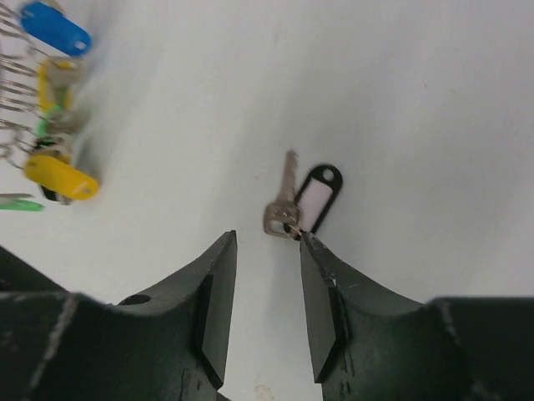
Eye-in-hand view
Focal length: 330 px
Prompt: Does a tool sliding straight from the yellow key at column 45, row 170 to the silver key at column 282, row 212 move toward the image's left edge?
Response: No.

Prompt: To back away from the blue key at column 43, row 22, should the gripper move toward the right or left side of the image?
Response: Right.

Prompt: Suppose a hand presses on the camera-view left side of the yellow key at column 45, row 170 and shoves it sideways; will the yellow key at column 45, row 170 go toward the gripper or away from the gripper?
Response: Toward the gripper.

Prompt: Which side of the blue key at column 43, row 22 would you tap to send it toward the middle of the picture, right or left?
Response: Left.

